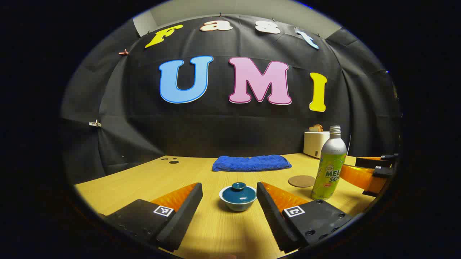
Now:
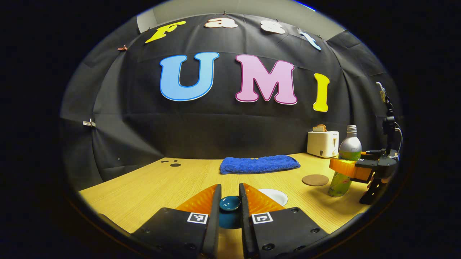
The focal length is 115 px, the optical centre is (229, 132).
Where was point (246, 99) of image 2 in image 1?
[239, 100]
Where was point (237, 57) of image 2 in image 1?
[231, 59]
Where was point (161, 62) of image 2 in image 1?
[160, 67]
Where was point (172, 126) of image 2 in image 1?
[171, 126]
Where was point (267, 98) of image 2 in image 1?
[260, 99]
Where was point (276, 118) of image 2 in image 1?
[269, 119]
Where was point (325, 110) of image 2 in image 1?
[323, 110]
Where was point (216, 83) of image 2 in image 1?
[211, 86]
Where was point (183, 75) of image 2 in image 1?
[180, 78]
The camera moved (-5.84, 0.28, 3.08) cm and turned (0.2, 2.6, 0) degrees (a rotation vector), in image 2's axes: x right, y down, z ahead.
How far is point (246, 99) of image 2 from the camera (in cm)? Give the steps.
In image 1: (239, 100)
Lens distortion: too large to triangulate
Depth ≈ 55.7 cm
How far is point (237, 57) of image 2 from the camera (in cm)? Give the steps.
In image 1: (231, 59)
Lens distortion: too large to triangulate
Depth ≈ 50.5 cm
